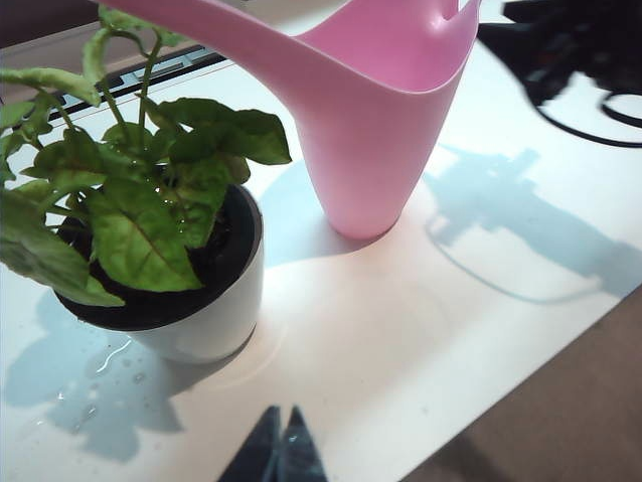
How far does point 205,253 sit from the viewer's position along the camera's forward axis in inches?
11.99

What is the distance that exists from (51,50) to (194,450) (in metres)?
0.57

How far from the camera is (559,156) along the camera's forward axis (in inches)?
21.28

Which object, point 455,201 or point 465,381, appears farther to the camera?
point 455,201

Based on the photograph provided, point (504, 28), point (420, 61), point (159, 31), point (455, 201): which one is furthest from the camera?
point (455, 201)

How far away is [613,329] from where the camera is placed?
40.6cm

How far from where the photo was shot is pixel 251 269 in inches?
12.11

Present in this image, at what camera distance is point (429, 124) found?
0.33 meters

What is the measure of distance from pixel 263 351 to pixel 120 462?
0.13m

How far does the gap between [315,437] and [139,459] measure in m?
0.13

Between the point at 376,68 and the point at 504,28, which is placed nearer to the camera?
the point at 504,28

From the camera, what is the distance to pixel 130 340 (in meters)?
0.41

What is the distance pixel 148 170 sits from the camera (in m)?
0.23

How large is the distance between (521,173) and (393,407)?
12.37 inches

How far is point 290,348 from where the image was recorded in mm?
401

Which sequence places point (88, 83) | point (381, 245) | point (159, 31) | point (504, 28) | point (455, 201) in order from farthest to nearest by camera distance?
point (455, 201) > point (381, 245) > point (504, 28) > point (159, 31) > point (88, 83)

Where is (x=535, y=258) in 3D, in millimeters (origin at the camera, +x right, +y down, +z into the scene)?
(214, 17, 453)

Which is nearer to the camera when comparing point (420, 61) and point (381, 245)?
point (420, 61)

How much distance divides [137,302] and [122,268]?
8.3cm

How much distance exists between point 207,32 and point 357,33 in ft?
0.61

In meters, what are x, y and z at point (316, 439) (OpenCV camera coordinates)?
(-0.003, 0.154, 0.355)

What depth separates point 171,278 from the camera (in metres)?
0.20

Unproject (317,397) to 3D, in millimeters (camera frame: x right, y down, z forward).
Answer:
(-3, 129, 374)
